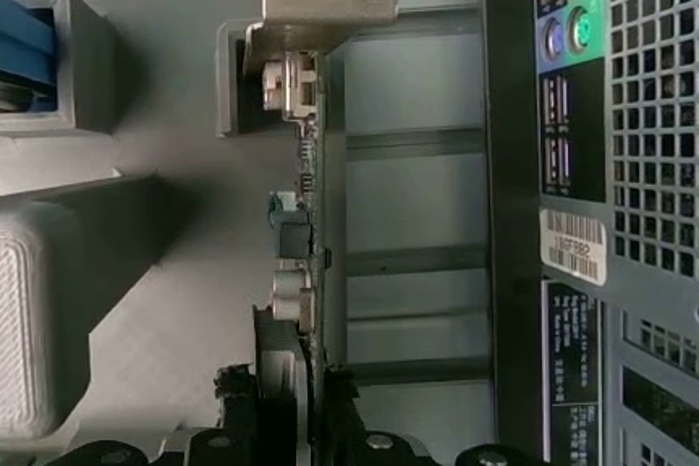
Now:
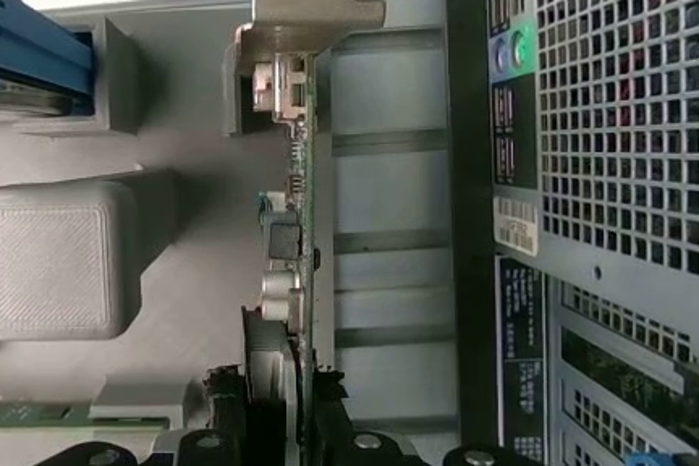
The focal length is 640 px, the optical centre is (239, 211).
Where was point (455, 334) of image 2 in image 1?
[491, 369]
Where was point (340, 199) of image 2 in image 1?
[355, 211]
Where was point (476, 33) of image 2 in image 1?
[519, 13]
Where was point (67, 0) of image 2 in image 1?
out of view
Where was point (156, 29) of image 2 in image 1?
[136, 10]
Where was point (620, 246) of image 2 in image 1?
out of view
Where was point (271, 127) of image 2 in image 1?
[279, 125]
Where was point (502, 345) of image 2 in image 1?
[549, 385]
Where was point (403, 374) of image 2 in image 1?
[429, 417]
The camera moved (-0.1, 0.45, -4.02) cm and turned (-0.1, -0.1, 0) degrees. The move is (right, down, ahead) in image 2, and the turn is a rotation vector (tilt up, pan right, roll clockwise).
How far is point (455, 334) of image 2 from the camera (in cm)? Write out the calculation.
In image 1: (491, 369)
Lens distortion: small
With the camera's turn undone = (491, 369) rotated by (0.1, 0.1, 0) degrees = (492, 368)
Disparity in x = 492 - 455 = 37 px
Pixels from centre = 492 - 239 = 253 px
Depth = (focal length · move right - pixels from centre · move ahead) / disparity = (640 · (-0.1) - 253 · (-4.02)) / 37 = (-64 - (-1017.06)) / 37 = 953.06 / 37 = 25.8 cm
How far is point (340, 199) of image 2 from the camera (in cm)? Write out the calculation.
In image 1: (355, 211)
Lens distortion: small
With the camera's turn undone = (355, 211) rotated by (0.1, 0.1, 0) degrees = (356, 210)
Disparity in x = 356 - 340 = 16 px
Pixels from centre = 356 - 239 = 117 px
Depth = (focal length · move right - pixels from centre · move ahead) / disparity = (640 · (-0.1) - 117 · (-4.02)) / 16 = (-64 - (-470.34)) / 16 = 406.34 / 16 = 25.4 cm
